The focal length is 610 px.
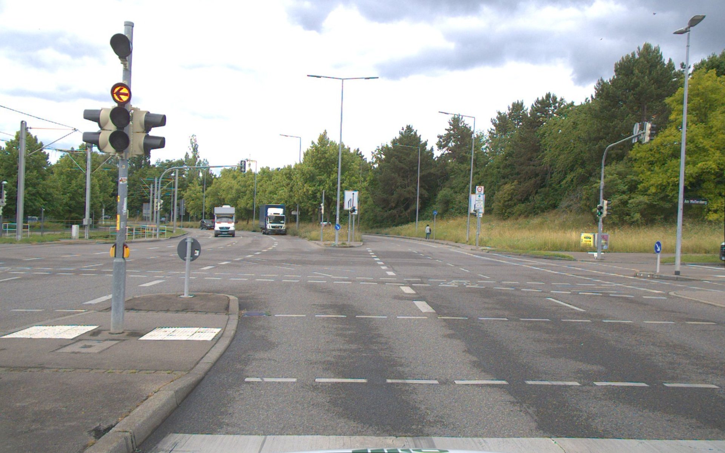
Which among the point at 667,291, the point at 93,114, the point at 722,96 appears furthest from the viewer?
the point at 722,96

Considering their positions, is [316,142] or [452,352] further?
[316,142]

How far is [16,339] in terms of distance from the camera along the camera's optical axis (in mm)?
7547

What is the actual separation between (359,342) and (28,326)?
15.5ft

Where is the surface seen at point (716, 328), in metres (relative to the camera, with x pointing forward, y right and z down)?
(9.56, 5.45, 1.58)

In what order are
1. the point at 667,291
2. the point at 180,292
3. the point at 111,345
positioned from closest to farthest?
the point at 111,345 < the point at 180,292 < the point at 667,291

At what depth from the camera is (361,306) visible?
1134 centimetres

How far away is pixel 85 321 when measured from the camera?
8899 millimetres

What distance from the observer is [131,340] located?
768 cm

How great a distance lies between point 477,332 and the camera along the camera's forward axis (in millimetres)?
8755

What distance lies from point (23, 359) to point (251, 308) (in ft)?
15.4

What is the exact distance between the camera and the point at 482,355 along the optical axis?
7.27 m

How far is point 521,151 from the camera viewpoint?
70729 millimetres

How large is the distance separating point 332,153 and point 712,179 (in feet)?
111

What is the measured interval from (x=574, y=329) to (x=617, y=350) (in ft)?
4.68

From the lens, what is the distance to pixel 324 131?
63417 mm

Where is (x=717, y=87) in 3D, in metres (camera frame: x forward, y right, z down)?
(48.17, 27.56, -10.17)

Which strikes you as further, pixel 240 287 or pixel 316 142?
pixel 316 142

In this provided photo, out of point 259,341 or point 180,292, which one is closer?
point 259,341

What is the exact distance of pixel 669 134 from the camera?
48245 mm

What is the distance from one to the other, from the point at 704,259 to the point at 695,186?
90.0 ft

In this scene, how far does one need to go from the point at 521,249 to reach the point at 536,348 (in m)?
30.8

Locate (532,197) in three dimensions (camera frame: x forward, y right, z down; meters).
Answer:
(70.03, 18.89, -2.72)
